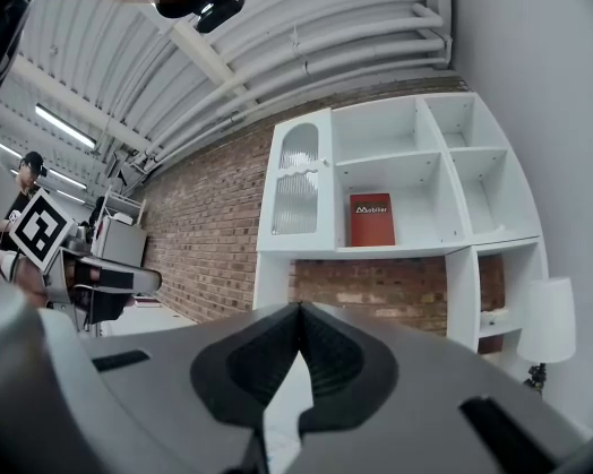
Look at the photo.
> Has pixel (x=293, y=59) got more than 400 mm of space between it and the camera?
Yes.
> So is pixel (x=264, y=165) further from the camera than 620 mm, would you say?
Yes.
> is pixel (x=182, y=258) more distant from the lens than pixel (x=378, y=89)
Yes.
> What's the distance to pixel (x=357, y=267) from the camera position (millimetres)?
783
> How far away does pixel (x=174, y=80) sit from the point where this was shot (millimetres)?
1191
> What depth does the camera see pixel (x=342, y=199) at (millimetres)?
671
